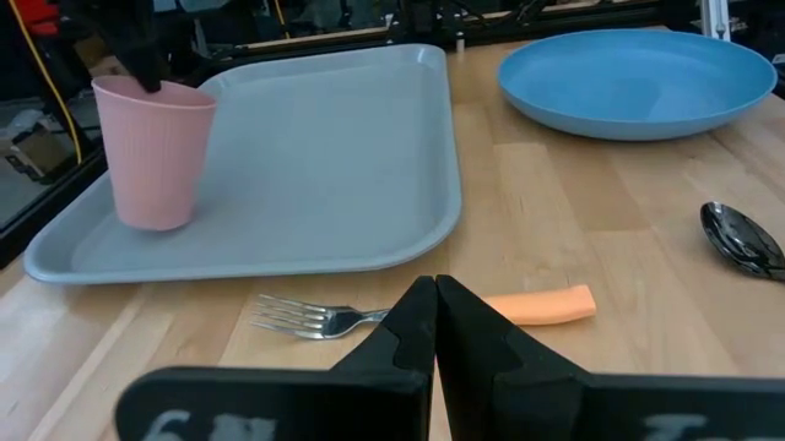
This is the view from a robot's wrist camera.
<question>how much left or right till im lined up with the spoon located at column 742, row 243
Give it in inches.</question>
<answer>right 7.7 in</answer>
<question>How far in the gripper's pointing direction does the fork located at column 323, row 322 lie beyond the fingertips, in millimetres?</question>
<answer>116 mm</answer>
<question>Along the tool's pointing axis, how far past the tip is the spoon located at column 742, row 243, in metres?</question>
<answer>0.121 m</answer>
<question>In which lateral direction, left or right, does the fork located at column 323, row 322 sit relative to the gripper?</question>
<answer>left</answer>
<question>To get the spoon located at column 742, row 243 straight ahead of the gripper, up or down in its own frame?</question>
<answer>down</answer>
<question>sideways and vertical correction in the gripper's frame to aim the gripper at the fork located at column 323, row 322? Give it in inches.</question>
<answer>left 2.2 in / down 3.4 in</answer>
